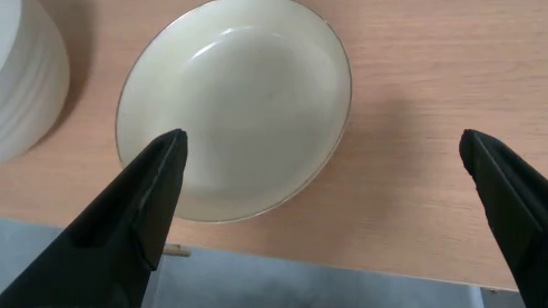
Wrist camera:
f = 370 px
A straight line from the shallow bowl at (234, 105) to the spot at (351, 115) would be 8 cm long.
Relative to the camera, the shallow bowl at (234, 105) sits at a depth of 24 cm.
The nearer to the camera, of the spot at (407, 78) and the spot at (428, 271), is the spot at (428, 271).
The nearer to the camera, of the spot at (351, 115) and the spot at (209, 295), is the spot at (351, 115).
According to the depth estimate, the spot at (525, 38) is 20 cm from the camera.
